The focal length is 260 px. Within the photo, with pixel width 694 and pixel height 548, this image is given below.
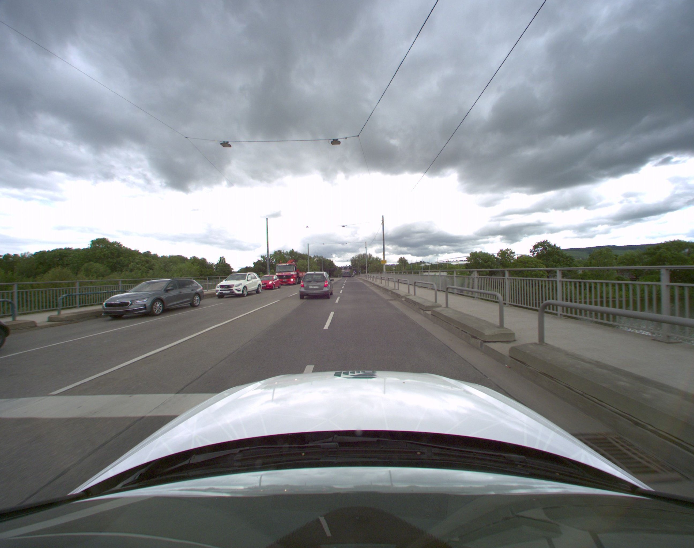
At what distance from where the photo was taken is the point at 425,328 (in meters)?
7.13

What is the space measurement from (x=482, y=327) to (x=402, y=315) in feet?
12.9

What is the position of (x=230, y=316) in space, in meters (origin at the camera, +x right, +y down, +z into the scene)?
(-4.46, 1.60, 9.51)

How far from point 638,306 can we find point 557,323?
154cm

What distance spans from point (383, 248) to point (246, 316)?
36537mm

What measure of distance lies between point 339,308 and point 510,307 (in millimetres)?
6441

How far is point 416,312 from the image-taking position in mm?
9730

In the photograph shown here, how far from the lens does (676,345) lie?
14.3ft

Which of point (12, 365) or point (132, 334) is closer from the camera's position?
point (12, 365)

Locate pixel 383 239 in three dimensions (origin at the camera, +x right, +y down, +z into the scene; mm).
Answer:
(5450, -5470, 44210)

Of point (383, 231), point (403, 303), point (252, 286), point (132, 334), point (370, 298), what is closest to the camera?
point (132, 334)

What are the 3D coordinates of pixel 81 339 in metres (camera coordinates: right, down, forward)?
(-6.83, 1.68, 6.56)

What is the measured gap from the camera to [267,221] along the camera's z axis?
4402 cm

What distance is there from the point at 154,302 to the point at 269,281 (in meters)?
15.5

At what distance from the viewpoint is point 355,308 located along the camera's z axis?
1110cm

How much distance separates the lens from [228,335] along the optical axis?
6463 mm

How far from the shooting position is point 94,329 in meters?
8.02

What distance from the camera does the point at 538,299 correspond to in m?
7.59

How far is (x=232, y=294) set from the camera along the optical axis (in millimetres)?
17911

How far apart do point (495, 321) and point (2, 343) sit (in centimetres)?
1172

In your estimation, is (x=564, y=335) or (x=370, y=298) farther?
(x=370, y=298)

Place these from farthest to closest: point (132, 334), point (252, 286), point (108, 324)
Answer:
point (252, 286), point (108, 324), point (132, 334)

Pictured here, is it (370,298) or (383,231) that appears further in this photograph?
(383,231)
